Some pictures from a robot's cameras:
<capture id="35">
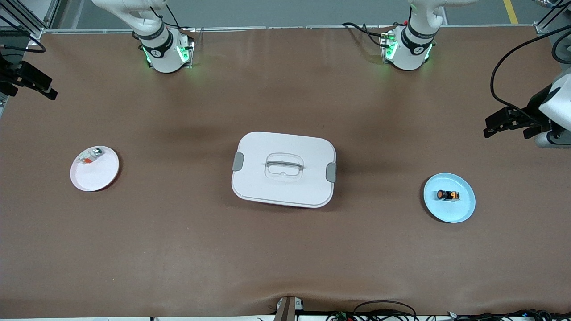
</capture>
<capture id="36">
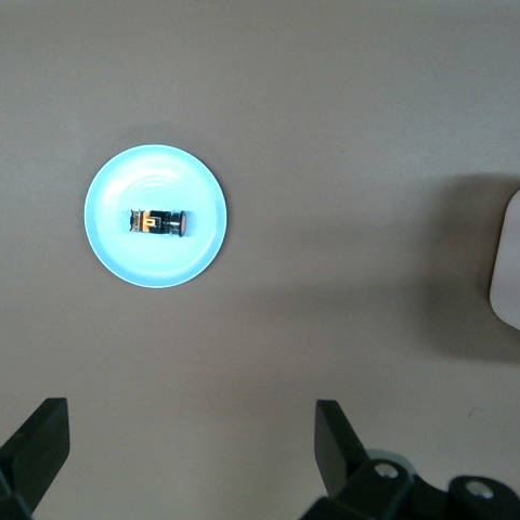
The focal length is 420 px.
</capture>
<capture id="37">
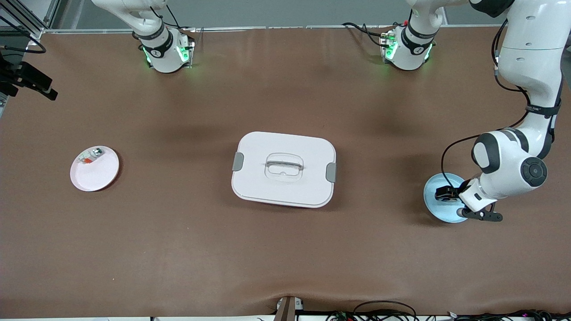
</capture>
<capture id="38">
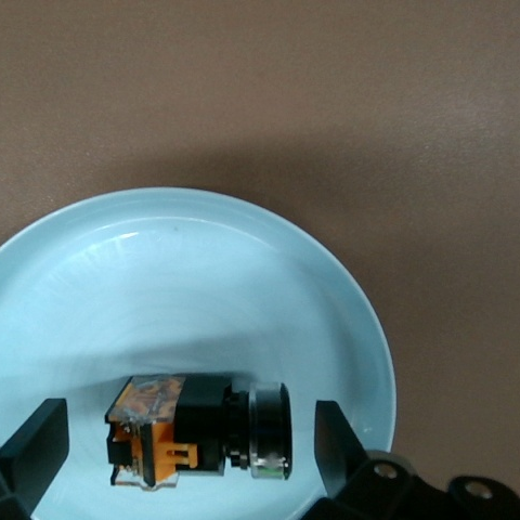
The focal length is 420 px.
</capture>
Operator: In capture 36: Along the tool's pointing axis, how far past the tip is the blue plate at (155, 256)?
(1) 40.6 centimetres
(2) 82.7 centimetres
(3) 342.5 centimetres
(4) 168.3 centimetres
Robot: 1
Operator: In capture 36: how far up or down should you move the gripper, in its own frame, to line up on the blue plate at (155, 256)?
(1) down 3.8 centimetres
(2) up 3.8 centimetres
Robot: 2
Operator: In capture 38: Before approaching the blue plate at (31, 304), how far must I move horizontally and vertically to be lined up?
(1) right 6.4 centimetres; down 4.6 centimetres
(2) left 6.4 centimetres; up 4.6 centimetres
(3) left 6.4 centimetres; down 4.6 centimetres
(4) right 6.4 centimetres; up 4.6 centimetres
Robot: 2
